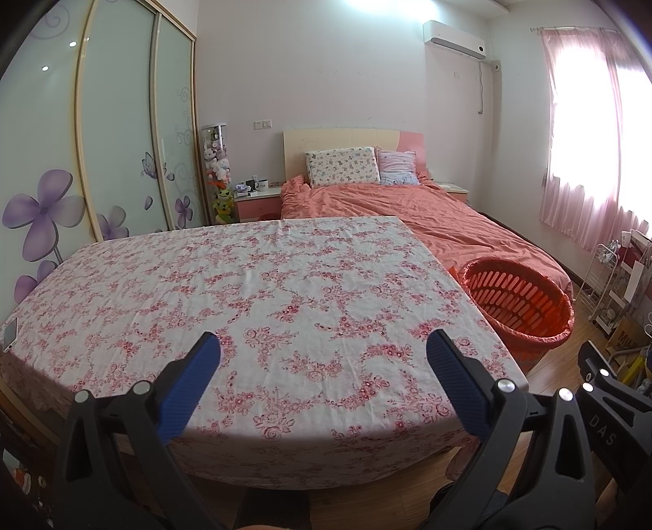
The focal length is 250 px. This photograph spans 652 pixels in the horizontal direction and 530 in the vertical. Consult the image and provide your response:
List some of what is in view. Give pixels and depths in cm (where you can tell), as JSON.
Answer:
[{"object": "pink floral cloth", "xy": [260, 292], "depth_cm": 39.6}, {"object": "phone", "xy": [10, 334]}]

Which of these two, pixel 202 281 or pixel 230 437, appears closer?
pixel 230 437

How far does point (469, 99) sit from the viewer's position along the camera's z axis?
2.178 meters

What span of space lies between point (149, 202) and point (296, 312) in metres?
1.605

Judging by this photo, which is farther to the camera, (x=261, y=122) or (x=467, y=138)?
(x=467, y=138)

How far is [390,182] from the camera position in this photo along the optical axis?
2.250m

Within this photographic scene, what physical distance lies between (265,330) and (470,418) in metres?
0.289

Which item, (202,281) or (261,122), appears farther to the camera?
(261,122)

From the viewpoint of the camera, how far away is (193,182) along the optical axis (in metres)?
2.086

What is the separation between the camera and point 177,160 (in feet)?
5.623

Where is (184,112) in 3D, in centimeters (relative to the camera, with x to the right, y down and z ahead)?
(-129.5, -142.4, 173.2)

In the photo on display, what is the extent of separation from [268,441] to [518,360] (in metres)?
0.405

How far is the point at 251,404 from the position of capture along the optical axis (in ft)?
0.729

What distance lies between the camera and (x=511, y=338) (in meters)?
0.296

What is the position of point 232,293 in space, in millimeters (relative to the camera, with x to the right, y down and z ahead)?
(-152, 45, 395)

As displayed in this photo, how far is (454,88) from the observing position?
2.103 m

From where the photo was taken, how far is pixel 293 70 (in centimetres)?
189.9

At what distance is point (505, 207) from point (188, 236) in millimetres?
3304
